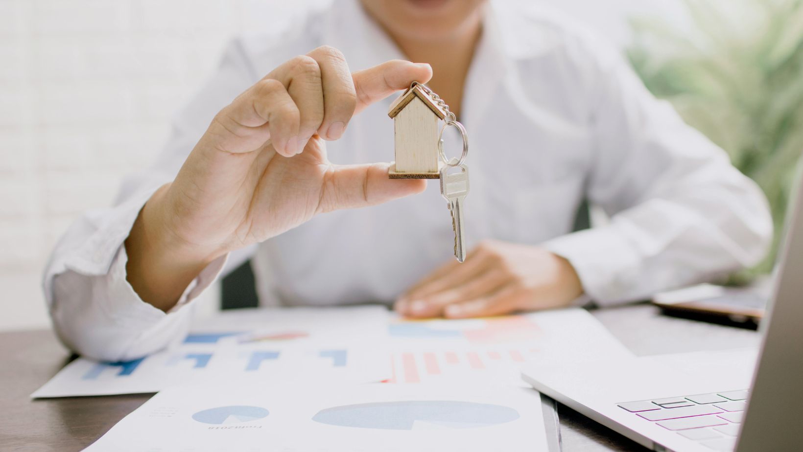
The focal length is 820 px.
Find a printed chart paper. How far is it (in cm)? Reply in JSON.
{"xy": [247, 352], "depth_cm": 61.2}
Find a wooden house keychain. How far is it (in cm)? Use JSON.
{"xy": [430, 151], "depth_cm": 49.6}
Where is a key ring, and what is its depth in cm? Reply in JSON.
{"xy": [447, 123], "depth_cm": 50.3}
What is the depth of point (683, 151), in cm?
88.9
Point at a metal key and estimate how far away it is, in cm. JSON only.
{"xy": [455, 202], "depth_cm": 50.3}
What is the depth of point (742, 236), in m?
0.84
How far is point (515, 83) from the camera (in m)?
0.91
